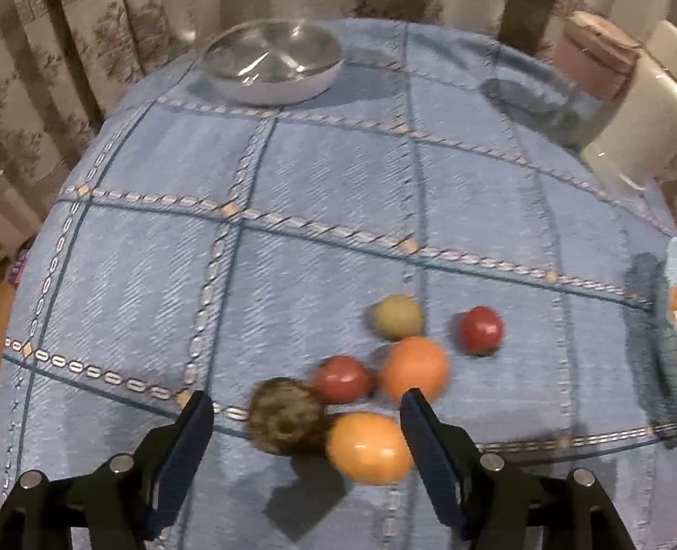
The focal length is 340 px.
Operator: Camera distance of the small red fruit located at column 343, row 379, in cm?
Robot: 16.9 cm
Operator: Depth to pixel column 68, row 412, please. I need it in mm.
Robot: 148 mm
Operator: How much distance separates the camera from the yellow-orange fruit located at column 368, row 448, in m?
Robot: 0.145 m
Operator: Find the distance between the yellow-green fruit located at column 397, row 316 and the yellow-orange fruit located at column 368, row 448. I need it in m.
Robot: 0.075 m
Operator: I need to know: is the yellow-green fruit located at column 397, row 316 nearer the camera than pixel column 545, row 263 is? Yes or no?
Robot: Yes
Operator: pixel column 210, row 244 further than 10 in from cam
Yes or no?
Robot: No
